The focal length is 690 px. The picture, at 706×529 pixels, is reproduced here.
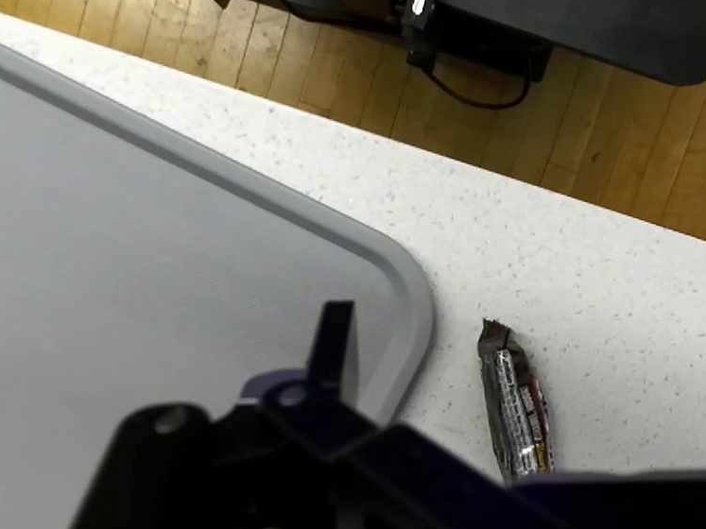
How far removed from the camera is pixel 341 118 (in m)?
1.253

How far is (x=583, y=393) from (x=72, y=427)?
31.8cm

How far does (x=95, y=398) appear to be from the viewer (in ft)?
1.455

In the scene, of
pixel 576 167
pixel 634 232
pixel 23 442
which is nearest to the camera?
pixel 634 232

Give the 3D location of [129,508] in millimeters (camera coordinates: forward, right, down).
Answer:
(92, -28, 31)

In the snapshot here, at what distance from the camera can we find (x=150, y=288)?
430 millimetres

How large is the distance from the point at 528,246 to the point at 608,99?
91.1 cm

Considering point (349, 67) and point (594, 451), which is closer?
point (594, 451)

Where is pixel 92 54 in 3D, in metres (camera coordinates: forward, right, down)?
(0.412, -0.150, -0.122)

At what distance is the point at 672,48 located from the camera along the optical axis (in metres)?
0.457

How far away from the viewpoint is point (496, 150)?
1.232 metres

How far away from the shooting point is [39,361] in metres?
0.443

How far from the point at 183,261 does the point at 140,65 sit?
0.383ft

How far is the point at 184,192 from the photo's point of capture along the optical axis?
16.49 inches

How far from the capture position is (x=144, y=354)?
0.437m

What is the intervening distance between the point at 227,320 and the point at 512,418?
181 mm

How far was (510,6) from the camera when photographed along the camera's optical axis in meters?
0.462

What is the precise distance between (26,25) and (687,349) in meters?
0.437

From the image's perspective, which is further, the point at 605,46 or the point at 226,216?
the point at 605,46

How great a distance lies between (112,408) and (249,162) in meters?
0.175

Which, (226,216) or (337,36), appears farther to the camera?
(337,36)

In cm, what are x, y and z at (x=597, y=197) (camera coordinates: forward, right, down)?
(122.9, 44.9, -12.2)

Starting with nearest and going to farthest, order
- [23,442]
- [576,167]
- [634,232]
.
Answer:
[634,232] < [23,442] < [576,167]
